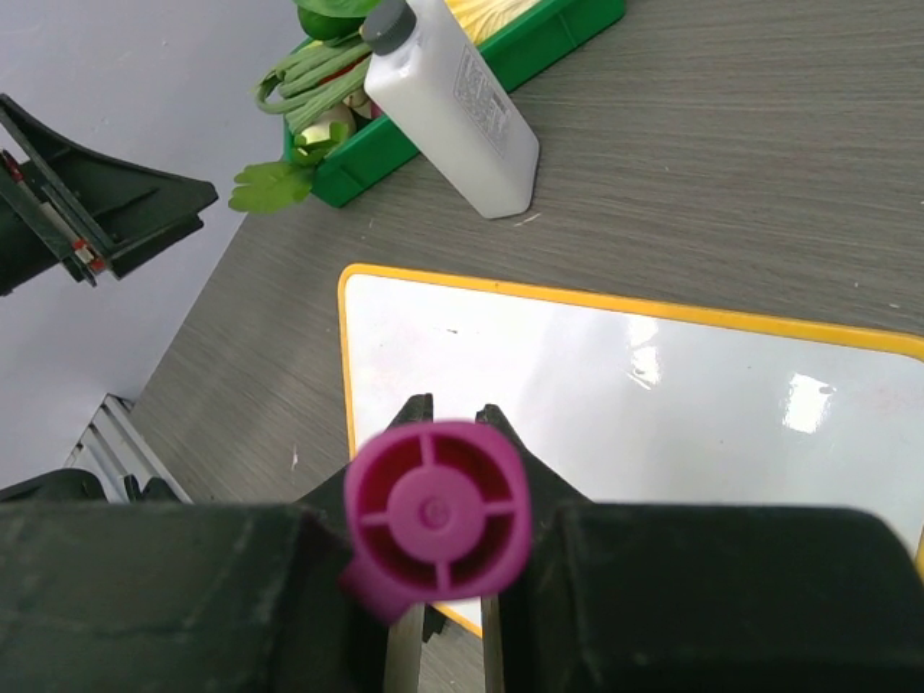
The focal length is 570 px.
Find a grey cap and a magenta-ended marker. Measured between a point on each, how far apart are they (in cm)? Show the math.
Grey cap: at (390, 25), depth ≈ 34.0 cm
Magenta-ended marker: at (435, 491), depth ≈ 5.2 cm
Offset in the image plane ≈ 21.2 cm
Depth offset = 34.0 - 5.2 = 28.8 cm
Distance = sqrt(offset in the image plane^2 + depth offset^2) = sqrt(21.2^2 + 28.8^2) = 35.8 cm
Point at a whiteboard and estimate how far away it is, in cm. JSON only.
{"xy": [650, 410], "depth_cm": 22.7}
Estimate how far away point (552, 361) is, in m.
0.252
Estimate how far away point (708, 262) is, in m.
0.363
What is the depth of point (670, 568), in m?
0.035
